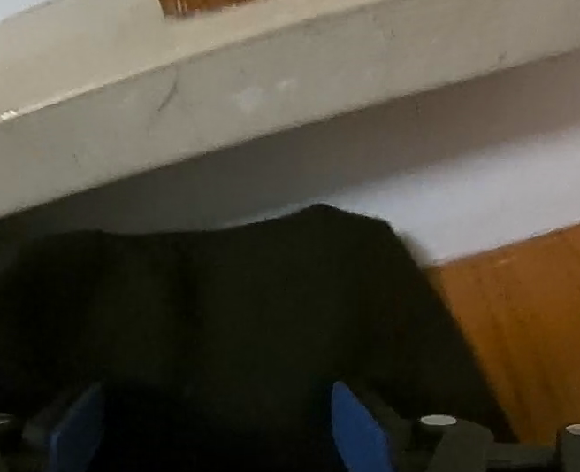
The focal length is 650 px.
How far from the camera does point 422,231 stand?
27.1cm

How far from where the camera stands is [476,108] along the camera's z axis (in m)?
0.246

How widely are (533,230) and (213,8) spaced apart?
16.2cm

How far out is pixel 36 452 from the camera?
0.090 meters

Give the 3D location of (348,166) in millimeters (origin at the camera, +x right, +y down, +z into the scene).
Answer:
(22, -26, 254)

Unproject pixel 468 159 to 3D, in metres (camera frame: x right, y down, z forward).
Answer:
(0.069, -0.029, 0.257)

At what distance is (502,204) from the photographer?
269mm

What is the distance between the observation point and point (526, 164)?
26.0 cm

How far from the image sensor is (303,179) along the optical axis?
0.254m

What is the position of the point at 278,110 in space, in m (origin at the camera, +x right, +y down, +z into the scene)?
(-0.003, -0.036, 0.194)

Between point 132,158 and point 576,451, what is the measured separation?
0.493ft

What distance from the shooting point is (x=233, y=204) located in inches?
10.17

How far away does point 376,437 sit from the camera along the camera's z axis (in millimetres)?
102

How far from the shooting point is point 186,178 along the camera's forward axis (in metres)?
0.251
